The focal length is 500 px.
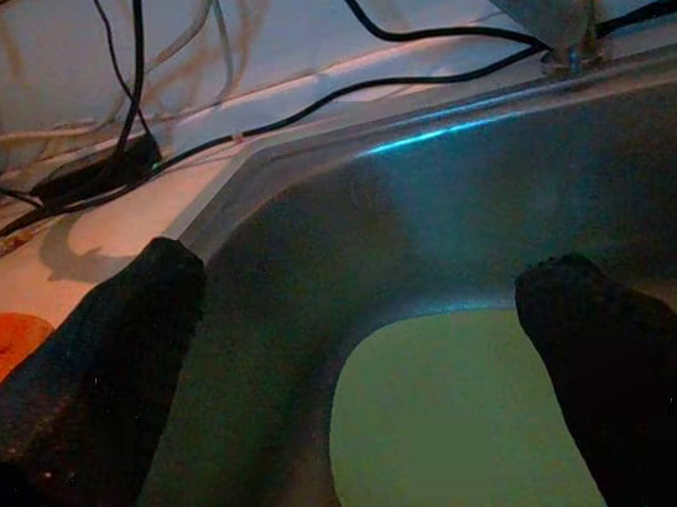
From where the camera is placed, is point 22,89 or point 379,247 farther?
point 22,89

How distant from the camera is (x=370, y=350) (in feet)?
1.311

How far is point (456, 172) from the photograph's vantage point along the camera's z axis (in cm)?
34.8

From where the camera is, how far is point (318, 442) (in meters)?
0.353

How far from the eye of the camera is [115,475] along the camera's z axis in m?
0.065

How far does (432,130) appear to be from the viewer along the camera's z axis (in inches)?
13.48

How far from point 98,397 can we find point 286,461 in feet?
0.967

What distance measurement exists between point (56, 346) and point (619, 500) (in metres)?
0.082

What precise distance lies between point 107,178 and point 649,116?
473 mm

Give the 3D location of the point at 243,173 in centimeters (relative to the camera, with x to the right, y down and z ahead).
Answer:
(-7.8, -6.7, 40.1)

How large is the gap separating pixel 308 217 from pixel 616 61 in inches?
9.07

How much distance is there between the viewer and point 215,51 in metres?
0.448

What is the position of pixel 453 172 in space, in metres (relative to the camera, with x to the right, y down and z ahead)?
(0.082, -0.059, 0.349)

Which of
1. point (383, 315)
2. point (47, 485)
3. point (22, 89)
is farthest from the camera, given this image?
point (22, 89)

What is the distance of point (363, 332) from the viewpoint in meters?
0.405

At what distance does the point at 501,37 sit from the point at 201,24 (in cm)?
25.4

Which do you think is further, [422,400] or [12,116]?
[12,116]

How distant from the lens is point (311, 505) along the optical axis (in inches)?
12.63

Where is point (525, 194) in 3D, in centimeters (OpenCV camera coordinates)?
(13.0, -4.2, 34.2)

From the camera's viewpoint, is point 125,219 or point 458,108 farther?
point 125,219

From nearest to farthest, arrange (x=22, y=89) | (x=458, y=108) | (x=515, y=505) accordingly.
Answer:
(x=515, y=505), (x=458, y=108), (x=22, y=89)

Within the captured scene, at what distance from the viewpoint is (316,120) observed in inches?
17.30

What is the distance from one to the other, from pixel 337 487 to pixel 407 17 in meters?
0.354
